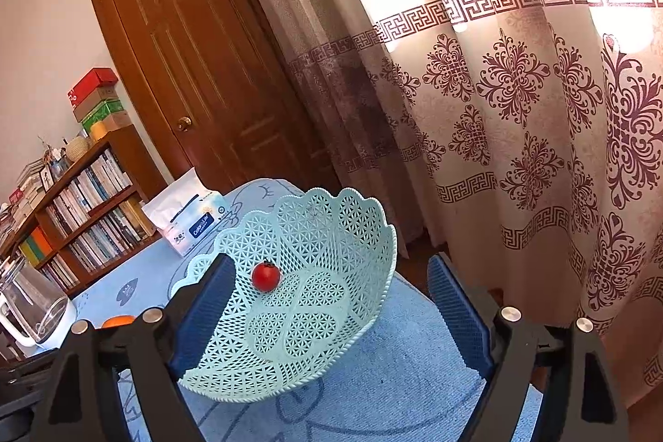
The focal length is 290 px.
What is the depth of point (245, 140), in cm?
133.0
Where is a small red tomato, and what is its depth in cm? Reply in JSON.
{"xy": [266, 276], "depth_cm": 26.0}
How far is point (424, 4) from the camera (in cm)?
46.2
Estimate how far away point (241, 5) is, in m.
1.110
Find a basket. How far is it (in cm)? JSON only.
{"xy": [333, 249], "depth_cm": 26.9}
